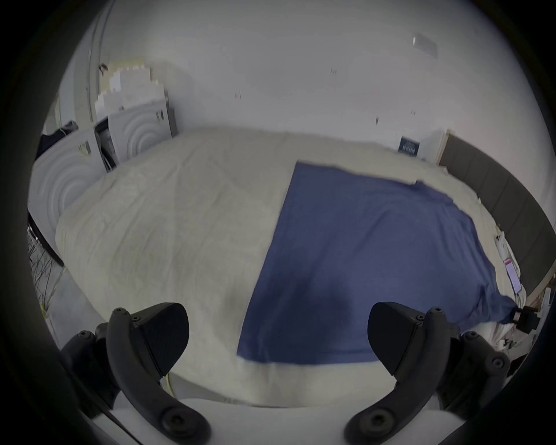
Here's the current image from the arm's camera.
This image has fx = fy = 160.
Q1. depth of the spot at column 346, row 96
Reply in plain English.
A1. The range from the camera to the spot at column 346, row 96 is 80.0 centimeters.

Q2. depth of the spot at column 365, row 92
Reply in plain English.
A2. The range from the camera to the spot at column 365, row 92 is 74.4 centimeters.

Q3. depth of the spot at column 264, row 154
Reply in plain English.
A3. The range from the camera to the spot at column 264, row 154 is 56.1 centimeters.

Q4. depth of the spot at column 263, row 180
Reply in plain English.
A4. The range from the camera to the spot at column 263, row 180 is 42.2 centimeters.

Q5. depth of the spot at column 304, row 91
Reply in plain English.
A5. The range from the camera to the spot at column 304, row 91 is 84.0 centimeters.

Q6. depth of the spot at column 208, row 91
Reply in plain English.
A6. The range from the camera to the spot at column 208, row 91 is 90.4 centimeters.

